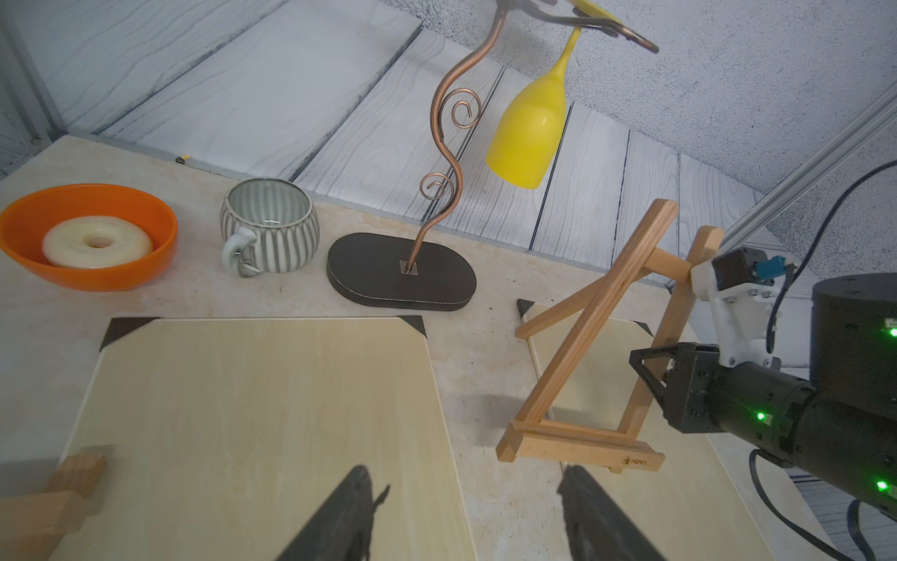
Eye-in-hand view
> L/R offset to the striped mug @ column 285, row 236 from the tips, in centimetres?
Left 19.1 cm
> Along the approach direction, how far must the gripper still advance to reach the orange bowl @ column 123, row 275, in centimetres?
19.4 cm
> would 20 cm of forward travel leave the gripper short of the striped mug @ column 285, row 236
Yes
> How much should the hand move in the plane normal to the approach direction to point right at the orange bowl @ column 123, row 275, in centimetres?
Left 29.8 cm / down 2.1 cm
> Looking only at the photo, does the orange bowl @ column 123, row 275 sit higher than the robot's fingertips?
Yes
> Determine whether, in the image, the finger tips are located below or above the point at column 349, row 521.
Above
